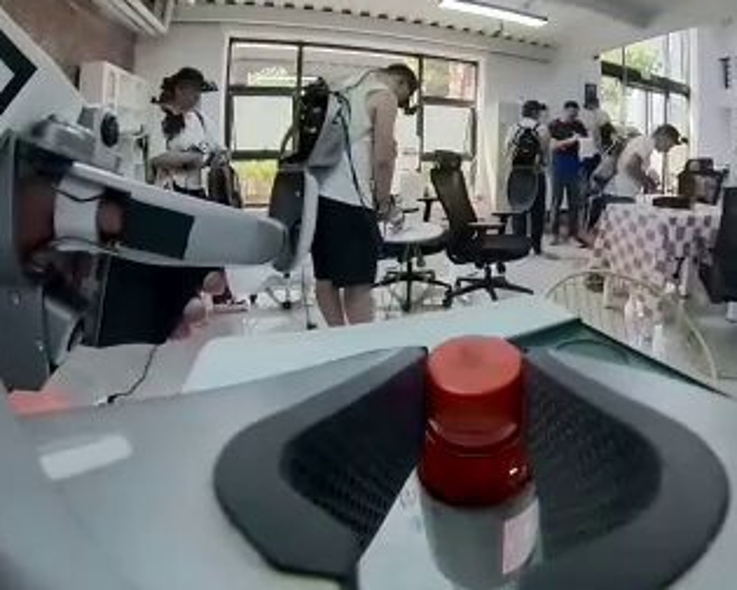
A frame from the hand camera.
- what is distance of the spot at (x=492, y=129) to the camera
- Depth: 424 centimetres.
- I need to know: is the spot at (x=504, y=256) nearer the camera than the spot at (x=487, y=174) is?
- Yes
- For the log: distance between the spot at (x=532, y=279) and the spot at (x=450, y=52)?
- About 339 centimetres.
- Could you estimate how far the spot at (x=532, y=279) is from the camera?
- It's about 287 centimetres away.
